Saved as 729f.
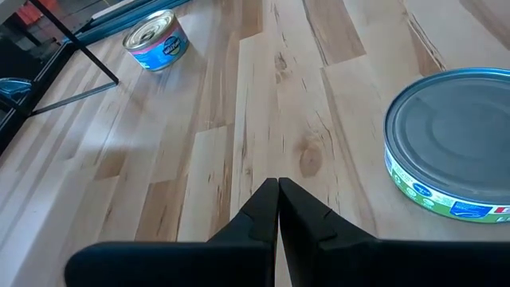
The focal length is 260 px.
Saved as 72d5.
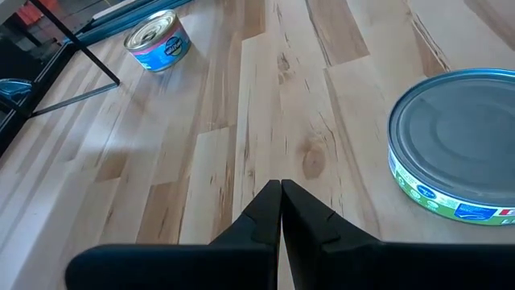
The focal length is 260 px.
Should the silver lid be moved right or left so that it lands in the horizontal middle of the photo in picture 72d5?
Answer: left
